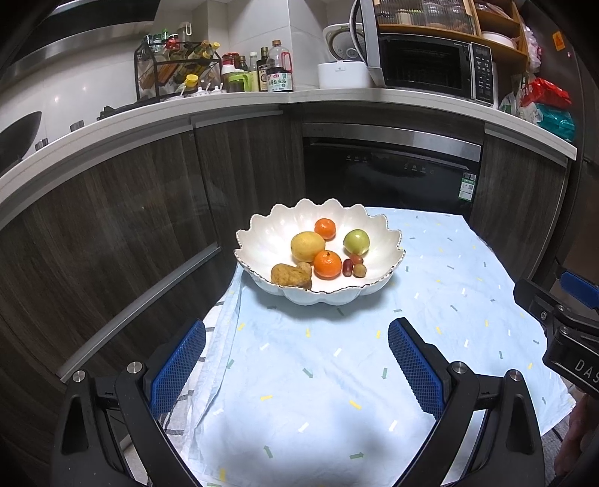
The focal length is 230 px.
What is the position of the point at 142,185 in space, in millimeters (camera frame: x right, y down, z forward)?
(-313, -142, 378)

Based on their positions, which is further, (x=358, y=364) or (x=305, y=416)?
(x=358, y=364)

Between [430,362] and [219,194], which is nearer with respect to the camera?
[430,362]

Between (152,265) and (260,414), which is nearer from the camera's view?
(260,414)

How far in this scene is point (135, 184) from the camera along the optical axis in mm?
362

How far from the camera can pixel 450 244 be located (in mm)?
438

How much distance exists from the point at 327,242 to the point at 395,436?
368 millimetres

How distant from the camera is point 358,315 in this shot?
0.32 metres

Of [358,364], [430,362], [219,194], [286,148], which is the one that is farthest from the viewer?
[286,148]

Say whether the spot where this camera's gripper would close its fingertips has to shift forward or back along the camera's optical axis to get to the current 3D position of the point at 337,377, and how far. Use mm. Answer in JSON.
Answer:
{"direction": "forward", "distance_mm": 111}

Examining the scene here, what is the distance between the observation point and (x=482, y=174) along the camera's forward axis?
18.18 inches

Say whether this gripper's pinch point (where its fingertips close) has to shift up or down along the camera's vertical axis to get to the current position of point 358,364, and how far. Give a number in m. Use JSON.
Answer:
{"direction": "down", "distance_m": 0.099}

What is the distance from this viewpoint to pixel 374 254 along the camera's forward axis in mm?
409

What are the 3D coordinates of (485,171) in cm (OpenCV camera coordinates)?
(53.1, -23.6, 45.2)

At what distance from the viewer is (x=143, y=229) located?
409 mm

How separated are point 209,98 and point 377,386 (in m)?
0.62

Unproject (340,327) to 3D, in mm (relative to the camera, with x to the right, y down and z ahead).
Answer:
(61, 101, 304)

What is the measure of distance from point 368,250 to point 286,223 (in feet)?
0.57

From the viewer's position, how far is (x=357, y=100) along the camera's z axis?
53.5 centimetres

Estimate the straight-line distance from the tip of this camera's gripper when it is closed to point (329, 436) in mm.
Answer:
163

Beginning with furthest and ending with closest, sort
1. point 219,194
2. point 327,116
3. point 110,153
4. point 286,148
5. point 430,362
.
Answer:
point 286,148
point 327,116
point 219,194
point 110,153
point 430,362

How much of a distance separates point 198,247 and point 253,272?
0.33 metres

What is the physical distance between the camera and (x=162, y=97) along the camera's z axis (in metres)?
0.58

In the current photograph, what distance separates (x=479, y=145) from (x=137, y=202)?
2.788 ft

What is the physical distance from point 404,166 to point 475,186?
9.09 inches

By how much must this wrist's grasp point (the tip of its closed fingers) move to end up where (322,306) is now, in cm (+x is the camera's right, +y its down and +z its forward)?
(4.0, 4.3, 20.6)

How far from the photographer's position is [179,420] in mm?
187
